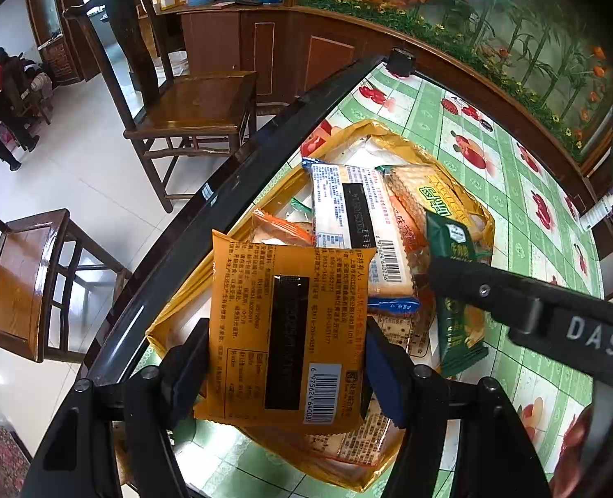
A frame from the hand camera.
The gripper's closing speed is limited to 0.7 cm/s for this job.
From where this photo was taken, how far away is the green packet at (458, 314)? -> 0.122 metres
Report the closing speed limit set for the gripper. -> The gripper's closing speed limit is 0.7 cm/s.
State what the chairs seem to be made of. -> Dark brown wood
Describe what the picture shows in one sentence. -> A black gripper holds an orange packet above a tray of wrapped packets on a covered table, with chairs standing nearby on a pale tiled floor.
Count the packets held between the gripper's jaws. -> One packet
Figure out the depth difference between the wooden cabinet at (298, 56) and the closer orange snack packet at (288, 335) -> 0.957 metres
